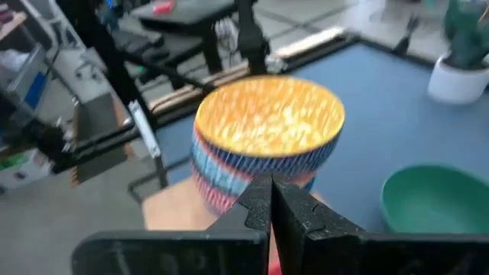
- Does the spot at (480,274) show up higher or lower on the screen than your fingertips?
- lower
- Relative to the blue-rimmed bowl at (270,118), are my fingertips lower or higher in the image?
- lower
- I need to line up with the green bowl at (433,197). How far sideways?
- right 28 centimeters
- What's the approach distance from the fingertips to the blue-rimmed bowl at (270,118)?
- roughly 16 centimeters
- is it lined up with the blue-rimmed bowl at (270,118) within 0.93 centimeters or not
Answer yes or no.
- no
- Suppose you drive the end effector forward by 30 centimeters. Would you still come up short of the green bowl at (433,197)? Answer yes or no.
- no
